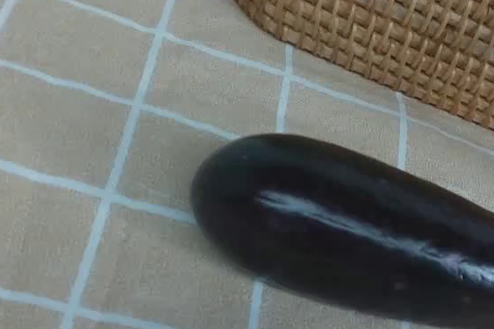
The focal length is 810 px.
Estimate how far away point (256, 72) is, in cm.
30.7
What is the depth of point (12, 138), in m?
0.240
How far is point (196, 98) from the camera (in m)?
0.284
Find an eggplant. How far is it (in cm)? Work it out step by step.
Location: (342, 228)
Edges: (389, 317), (434, 184)
Apparent size = √((434 - 389)² + (317 - 184)²) = 140 px
Physical size ≈ 4.1 cm
Depth = focal length × physical size / apparent size = 810 × 4.1 / 140 = 23.7 cm
